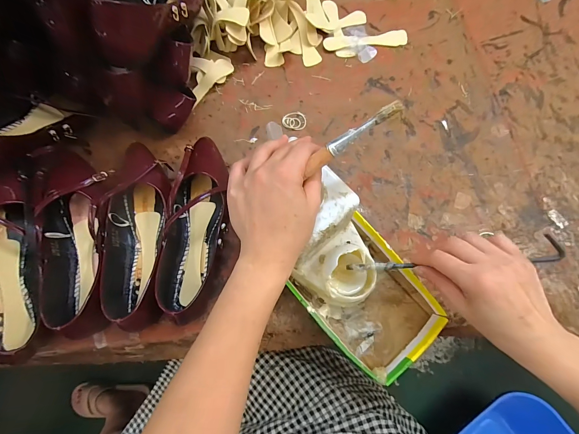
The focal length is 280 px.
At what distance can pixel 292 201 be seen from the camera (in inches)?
10.10

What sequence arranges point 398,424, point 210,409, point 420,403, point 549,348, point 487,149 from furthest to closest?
point 420,403 → point 487,149 → point 398,424 → point 549,348 → point 210,409

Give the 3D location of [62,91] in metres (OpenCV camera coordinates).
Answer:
(-0.340, -0.188, 0.421)

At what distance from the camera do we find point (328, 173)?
317 millimetres

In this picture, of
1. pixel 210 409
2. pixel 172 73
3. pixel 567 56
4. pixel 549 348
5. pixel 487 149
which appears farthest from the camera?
pixel 567 56

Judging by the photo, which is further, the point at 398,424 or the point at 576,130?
the point at 576,130

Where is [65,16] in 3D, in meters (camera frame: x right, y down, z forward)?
(-0.265, -0.237, 0.335)

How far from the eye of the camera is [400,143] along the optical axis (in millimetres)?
468

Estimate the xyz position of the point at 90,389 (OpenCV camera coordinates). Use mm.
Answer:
(-639, 555, 883)

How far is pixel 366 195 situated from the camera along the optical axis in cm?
44.0

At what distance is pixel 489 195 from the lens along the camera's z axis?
0.44 m

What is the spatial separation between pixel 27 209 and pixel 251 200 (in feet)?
1.02

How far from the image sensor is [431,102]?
49.8 cm

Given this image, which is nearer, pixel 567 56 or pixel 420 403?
pixel 567 56

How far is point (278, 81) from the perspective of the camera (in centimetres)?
50.6

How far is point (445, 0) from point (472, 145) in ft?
1.09

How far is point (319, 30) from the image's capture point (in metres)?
0.53

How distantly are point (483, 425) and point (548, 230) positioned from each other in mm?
863

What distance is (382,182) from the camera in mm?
446

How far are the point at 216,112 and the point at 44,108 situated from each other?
0.26 meters

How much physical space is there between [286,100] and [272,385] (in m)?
0.46

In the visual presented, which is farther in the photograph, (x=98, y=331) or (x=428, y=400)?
(x=428, y=400)

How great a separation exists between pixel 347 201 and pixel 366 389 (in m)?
0.30
